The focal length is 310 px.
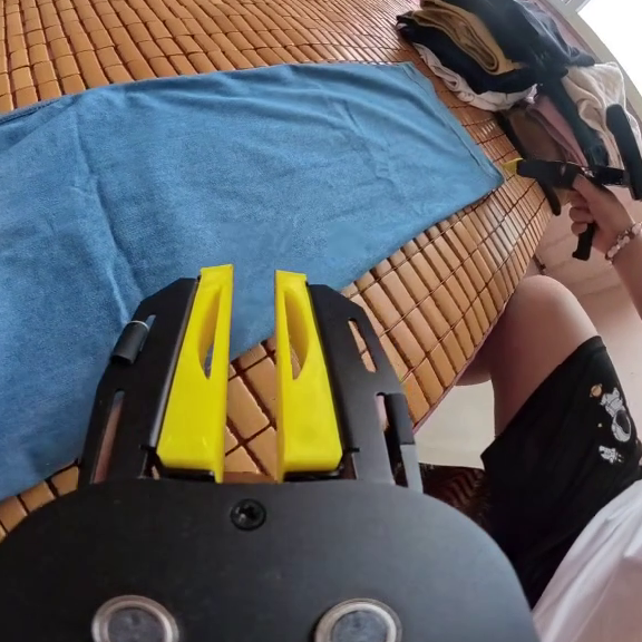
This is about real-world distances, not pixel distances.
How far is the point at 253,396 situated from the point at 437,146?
362 mm

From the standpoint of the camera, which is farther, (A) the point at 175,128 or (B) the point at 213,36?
(B) the point at 213,36

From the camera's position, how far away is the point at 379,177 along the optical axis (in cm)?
27.6

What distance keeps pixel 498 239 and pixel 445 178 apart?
11.1cm

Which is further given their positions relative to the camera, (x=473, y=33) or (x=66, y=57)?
(x=473, y=33)

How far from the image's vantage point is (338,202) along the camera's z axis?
0.802 feet

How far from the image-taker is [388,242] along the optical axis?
260 mm

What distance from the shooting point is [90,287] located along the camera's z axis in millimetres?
145

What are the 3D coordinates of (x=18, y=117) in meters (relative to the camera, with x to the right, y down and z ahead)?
(-0.226, -0.148, 0.128)

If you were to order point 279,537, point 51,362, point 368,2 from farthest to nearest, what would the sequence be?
1. point 368,2
2. point 51,362
3. point 279,537

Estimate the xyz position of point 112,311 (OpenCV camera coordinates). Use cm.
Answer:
(-11.5, -0.2, 15.0)

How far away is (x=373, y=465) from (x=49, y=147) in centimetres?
26.0

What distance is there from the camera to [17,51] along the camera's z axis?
12.6cm

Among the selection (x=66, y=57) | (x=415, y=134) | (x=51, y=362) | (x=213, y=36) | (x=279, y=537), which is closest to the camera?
(x=279, y=537)

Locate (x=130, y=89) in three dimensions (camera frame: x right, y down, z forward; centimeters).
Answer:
(-15.4, -19.1, 18.2)

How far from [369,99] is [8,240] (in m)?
0.379

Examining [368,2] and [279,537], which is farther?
[368,2]

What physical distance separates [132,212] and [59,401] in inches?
4.84

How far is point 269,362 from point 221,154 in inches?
6.15

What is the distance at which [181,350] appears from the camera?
82mm

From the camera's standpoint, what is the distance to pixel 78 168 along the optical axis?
5.92 inches

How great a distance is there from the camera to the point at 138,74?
190 mm

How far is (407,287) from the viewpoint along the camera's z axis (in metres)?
0.265
